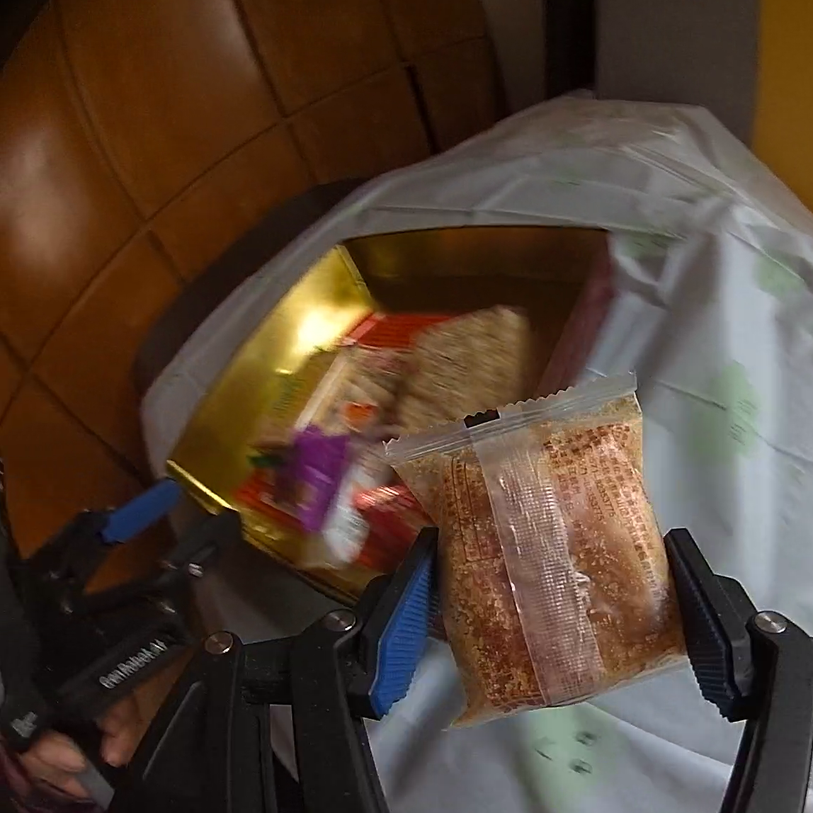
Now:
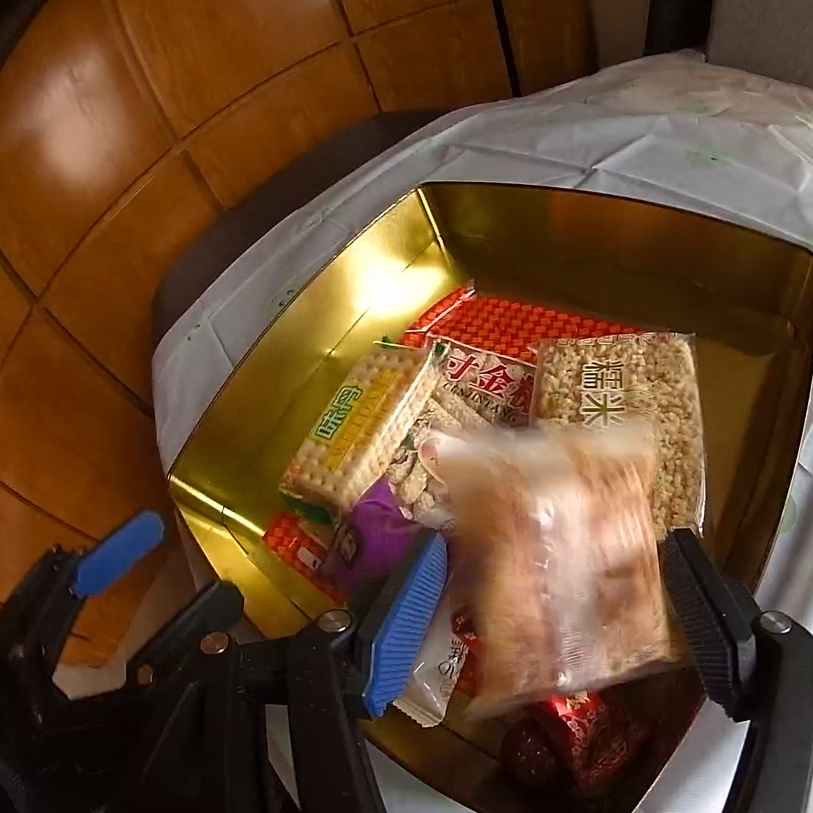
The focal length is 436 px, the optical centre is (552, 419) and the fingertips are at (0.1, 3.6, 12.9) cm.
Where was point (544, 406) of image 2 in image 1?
[414, 367]
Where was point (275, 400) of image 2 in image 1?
[244, 409]
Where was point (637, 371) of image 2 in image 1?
[475, 335]
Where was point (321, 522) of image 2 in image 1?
[276, 468]
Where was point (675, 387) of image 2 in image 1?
[501, 339]
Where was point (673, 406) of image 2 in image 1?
[499, 351]
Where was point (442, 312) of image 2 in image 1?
[362, 330]
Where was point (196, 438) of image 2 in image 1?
[182, 446]
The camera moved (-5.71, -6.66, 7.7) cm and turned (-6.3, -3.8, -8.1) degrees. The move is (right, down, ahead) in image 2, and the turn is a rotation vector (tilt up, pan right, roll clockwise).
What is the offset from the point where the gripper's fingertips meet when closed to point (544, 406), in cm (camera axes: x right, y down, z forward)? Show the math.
In image 1: (414, 367)
Lens distortion: small
Corrected for the turn = (414, 367) rotated by (6.3, 3.8, 8.1) degrees = (455, 302)
Shift in y = 302 - 406 = -104 px
Pixels from centre = 302 - 419 = -117 px
Depth = (focal length * move down - pixels from centre * move ahead) / shift = (436 * (-6.66) - (-117) * 7.7) / (-104) = (-2903.76 - (-900.9)) / (-104) = -2002.86 / (-104) = 19.3 cm
Right of the camera = (x - centre x) * depth / focal length = (544 - 552) * 19.3 / 436 = -0.4 cm
Down from the camera = (y - centre y) * depth / focal length = (406 - 419) * 19.3 / 436 = -0.6 cm
From the fingertips = (right, down, depth) - fingertips = (-0.4, -0.6, 19.3) - (0.1, 3.6, 12.9) = (-0.5, -4.2, 6.4) cm
Between the fingers? no
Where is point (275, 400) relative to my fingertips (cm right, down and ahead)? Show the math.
In image 1: (244, 409)
Lens distortion: too large to triangulate
Estimated depth: about 24.0 cm
Right of the camera: about -17.9 cm
Down from the camera: about -1.2 cm
From the fingertips = (right, down, depth) - fingertips = (-17.9, -1.2, 24.0) - (0.1, 3.6, 12.9) = (-18.0, -4.8, 11.1) cm
Between the fingers? no
